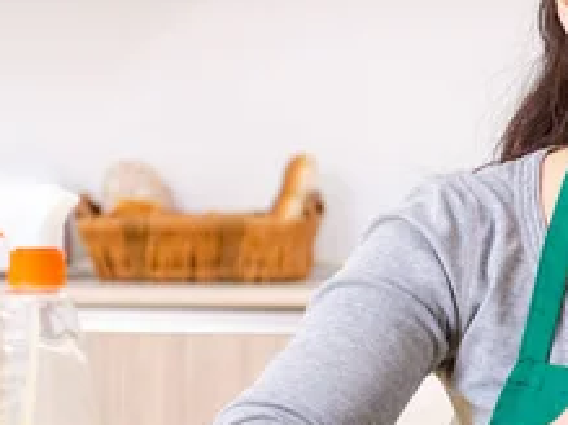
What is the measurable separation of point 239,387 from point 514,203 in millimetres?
1790

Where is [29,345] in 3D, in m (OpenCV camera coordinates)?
(-0.15, 0.08, 1.26)

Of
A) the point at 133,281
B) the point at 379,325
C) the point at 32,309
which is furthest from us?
the point at 133,281

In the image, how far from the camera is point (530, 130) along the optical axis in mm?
2164

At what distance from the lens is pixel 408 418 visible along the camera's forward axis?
1989 mm

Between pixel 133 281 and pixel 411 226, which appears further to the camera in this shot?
pixel 133 281

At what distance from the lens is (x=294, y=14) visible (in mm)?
4342

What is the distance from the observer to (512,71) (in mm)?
4290

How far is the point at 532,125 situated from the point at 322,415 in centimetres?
50

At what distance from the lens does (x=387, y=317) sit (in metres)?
1.92

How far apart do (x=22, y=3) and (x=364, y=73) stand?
0.69 meters

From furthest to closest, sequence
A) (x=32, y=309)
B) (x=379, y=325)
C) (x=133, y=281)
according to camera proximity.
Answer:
(x=133, y=281)
(x=379, y=325)
(x=32, y=309)

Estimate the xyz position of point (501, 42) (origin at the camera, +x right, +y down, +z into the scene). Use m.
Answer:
(0.43, -0.34, 4.31)

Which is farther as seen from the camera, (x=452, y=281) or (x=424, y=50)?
(x=424, y=50)

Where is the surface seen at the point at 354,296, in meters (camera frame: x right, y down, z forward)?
(0.06, 0.07, 1.92)

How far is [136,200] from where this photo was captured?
4062mm

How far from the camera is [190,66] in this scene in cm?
436

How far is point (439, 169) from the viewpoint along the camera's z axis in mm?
4347

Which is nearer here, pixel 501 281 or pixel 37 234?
pixel 37 234

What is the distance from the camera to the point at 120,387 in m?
3.79

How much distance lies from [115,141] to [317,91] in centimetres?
41

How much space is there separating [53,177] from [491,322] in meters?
2.49

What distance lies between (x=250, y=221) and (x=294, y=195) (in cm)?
26
